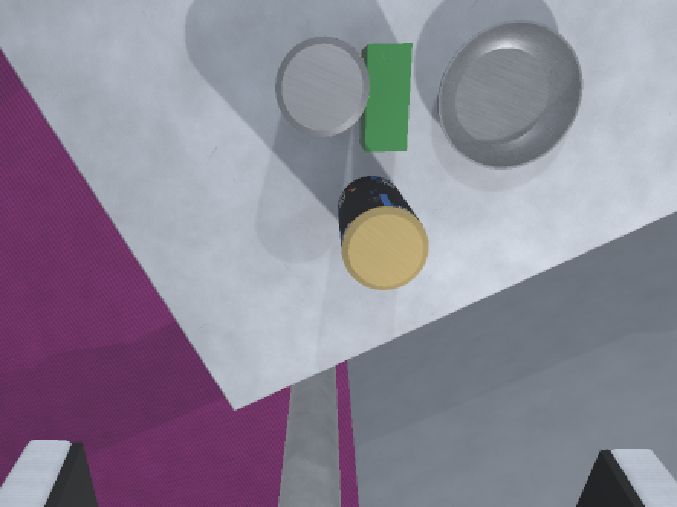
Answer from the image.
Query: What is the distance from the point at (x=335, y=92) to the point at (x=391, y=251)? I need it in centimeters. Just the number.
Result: 9.8
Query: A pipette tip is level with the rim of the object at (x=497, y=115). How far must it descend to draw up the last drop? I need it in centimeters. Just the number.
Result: 2.1
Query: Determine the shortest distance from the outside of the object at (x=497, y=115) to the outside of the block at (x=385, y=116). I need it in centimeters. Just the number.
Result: 2.5
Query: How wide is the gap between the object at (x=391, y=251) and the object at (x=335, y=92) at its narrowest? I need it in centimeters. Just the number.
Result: 4.8
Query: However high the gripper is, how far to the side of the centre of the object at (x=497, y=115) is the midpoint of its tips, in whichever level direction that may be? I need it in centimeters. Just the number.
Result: 14.2
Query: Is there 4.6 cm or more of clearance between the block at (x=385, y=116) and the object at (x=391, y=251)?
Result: Nope.
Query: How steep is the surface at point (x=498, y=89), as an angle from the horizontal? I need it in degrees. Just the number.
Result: 0
